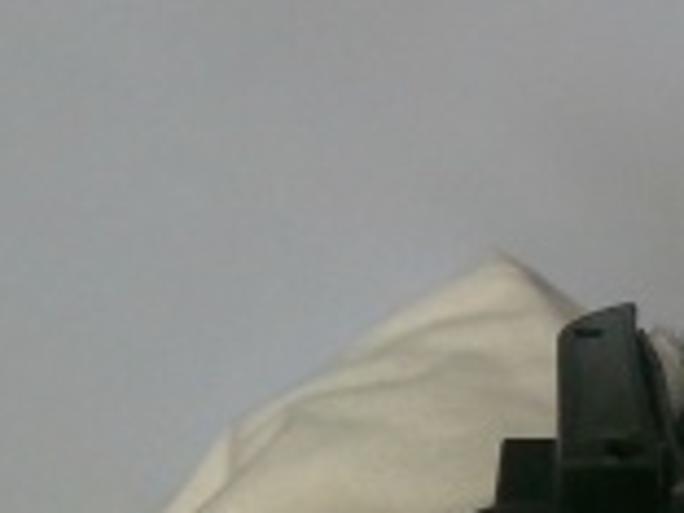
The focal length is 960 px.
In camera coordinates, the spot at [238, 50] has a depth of 0.256 m.
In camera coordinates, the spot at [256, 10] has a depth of 0.264 m.
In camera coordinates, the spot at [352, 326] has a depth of 0.197 m.
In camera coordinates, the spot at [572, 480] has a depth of 0.075 m.
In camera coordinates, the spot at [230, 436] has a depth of 0.189 m.
